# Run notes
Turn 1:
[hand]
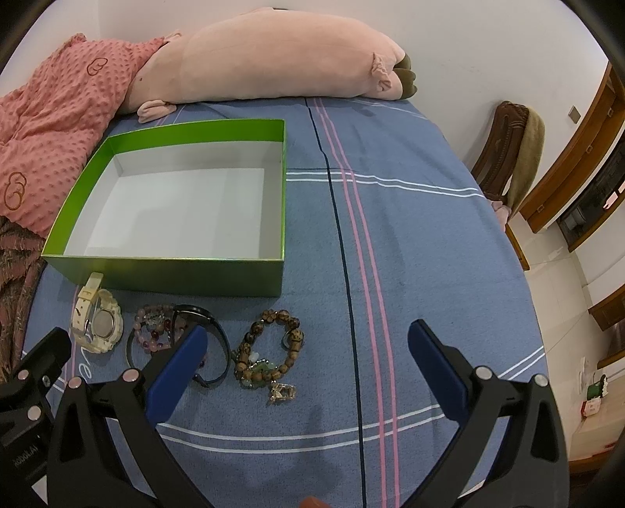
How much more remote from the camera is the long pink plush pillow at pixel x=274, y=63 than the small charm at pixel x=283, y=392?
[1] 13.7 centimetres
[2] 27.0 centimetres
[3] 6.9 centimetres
1
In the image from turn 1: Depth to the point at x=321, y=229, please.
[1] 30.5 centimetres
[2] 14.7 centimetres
1
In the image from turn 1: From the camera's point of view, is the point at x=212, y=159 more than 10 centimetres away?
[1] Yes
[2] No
1
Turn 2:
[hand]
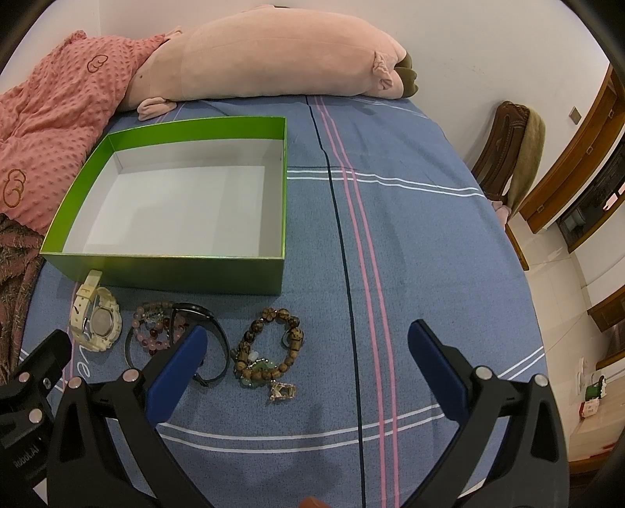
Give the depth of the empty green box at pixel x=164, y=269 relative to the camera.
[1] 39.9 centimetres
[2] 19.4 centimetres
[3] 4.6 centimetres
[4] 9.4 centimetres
2
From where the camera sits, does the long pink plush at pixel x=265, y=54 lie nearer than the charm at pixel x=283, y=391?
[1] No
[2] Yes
1
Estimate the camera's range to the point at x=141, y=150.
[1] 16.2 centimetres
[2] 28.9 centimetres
2
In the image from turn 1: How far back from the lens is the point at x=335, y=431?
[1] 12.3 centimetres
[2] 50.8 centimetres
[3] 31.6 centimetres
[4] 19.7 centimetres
4
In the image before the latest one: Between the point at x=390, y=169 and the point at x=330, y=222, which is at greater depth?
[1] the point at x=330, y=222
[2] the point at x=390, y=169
2
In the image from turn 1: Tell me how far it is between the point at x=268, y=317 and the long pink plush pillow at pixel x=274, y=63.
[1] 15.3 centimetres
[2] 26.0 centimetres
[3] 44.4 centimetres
3
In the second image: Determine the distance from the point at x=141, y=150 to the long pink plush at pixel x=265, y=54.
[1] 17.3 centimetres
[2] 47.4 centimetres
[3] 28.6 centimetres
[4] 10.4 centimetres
3
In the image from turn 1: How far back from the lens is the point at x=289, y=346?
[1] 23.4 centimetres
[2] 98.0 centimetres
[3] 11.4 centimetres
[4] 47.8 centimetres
1
